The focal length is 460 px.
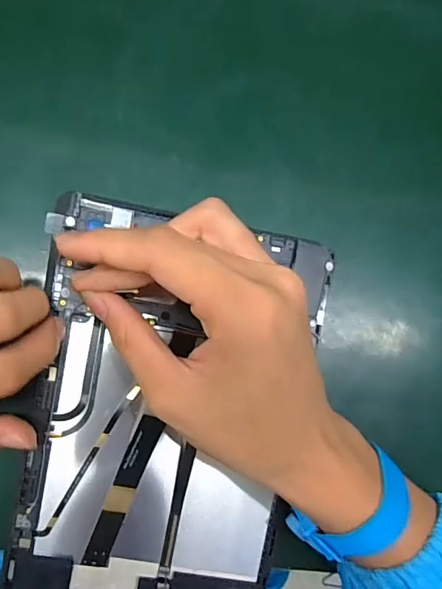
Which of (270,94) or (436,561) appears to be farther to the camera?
(270,94)

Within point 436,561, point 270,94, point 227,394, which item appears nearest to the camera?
point 227,394

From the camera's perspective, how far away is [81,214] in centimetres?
24.8

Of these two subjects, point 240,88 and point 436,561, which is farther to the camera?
point 240,88

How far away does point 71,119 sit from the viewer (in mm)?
275

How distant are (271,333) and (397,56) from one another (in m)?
0.22

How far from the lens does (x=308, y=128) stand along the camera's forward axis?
0.31 metres

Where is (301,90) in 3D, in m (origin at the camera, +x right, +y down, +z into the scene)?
(0.044, -0.115, 0.304)

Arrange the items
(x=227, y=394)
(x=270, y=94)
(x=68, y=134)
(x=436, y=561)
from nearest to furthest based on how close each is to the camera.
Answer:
(x=227, y=394) → (x=436, y=561) → (x=68, y=134) → (x=270, y=94)

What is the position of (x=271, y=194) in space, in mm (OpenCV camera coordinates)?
(28, -57, 302)

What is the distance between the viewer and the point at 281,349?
19.1 centimetres

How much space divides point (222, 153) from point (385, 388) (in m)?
0.18

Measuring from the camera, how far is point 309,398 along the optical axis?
21.1 centimetres

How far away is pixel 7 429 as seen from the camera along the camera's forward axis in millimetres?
198

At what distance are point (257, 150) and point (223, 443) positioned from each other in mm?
180

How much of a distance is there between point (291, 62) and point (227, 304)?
18.4 cm

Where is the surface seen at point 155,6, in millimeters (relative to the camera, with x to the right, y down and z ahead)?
(-40, -157, 288)

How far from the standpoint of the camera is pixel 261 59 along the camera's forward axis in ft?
0.99

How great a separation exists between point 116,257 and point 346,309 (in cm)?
16.8

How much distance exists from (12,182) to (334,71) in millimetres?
198

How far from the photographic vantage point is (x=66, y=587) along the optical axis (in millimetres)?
227

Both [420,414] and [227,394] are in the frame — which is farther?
[420,414]

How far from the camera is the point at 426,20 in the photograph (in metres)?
0.32
